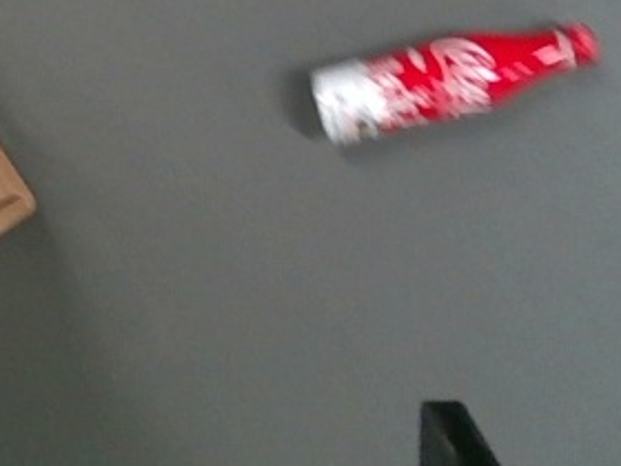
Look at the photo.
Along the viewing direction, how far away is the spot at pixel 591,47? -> 59.3 cm
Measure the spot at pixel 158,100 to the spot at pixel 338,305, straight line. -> 20.7 cm
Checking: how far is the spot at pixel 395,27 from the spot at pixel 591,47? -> 13.2 cm
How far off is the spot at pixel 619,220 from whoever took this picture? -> 65.7 cm
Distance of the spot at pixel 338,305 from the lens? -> 67.1 cm
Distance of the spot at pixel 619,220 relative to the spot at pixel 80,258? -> 40.5 cm
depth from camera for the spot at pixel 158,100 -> 62.8 cm
